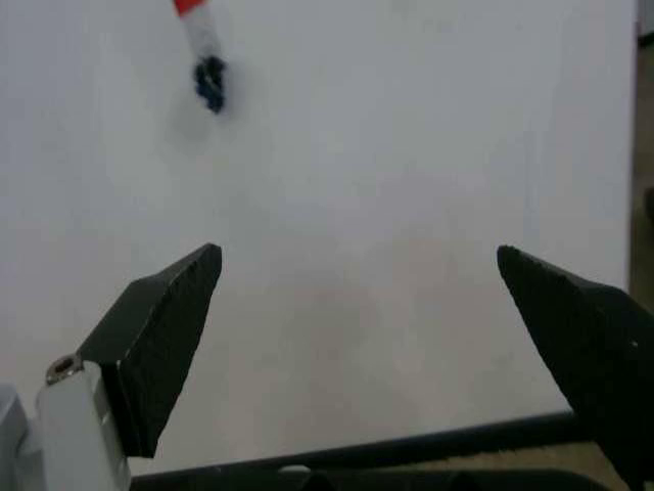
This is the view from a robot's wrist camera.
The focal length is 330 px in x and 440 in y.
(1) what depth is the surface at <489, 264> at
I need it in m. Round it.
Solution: 0.49 m from the camera.
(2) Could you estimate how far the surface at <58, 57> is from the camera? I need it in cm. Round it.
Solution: It's about 52 cm away.
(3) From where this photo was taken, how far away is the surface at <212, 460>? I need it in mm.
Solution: I'd say 755 mm.
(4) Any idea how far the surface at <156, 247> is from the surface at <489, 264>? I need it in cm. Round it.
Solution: 56 cm
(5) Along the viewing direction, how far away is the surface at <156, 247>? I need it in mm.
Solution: Approximately 600 mm.
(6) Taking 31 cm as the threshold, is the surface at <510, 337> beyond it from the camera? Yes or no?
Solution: yes
